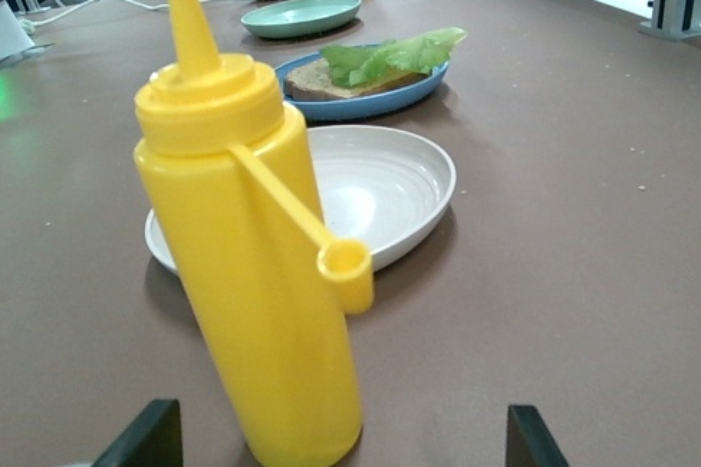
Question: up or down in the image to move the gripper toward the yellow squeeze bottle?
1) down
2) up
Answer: 2

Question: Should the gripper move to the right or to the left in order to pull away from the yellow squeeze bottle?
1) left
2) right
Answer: 2

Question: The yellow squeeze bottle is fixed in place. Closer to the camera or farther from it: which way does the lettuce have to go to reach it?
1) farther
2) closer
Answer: 2

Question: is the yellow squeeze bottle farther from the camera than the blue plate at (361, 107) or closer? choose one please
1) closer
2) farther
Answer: 1

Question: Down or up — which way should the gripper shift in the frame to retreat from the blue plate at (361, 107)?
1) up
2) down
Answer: 2

